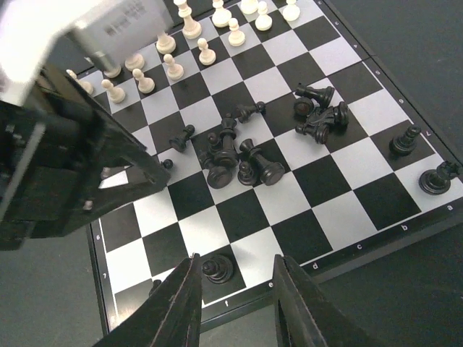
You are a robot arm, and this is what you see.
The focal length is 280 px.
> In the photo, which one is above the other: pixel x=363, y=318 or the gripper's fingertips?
the gripper's fingertips
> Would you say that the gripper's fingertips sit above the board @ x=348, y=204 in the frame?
no
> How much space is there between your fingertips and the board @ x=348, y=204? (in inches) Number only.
5.1
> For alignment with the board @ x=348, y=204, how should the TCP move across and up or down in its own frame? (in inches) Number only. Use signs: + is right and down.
[3.1, 1.3]
